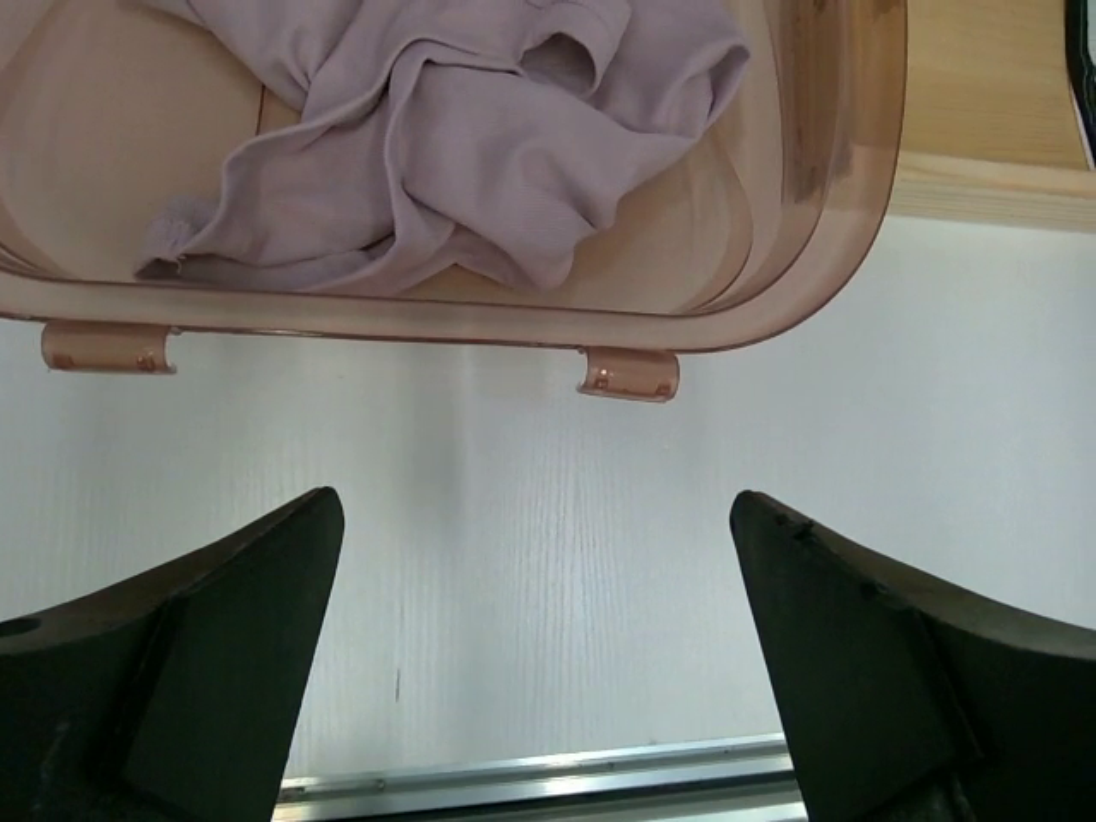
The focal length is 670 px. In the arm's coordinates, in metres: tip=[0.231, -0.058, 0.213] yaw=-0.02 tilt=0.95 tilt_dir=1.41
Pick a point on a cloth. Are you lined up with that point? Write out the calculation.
Cloth: pixel (476, 136)
Going straight down, the gripper lands at: (464, 479)
Error right in the picture ≈ -0.004 m
Error up in the picture ≈ 0.155 m
Picture right, in the arm's axes = (cos(yaw), sin(yaw)) = (cos(-0.02), sin(-0.02)) = (1.000, -0.020)
Picture up, in the arm's axes = (-sin(yaw), cos(yaw)) = (0.020, 1.000)
Move = error right · picture right + error up · picture up = -0.004 · (1.000, -0.020) + 0.155 · (0.020, 1.000) = (-0.001, 0.155) m
New position = tip + move = (0.231, -0.058) + (-0.001, 0.155) = (0.230, 0.097) m
Distance to move = √((-0.001)² + 0.155²) = 0.155 m
Lined up (within 0.02 m)? 0.155 ≥ 0.02, so no
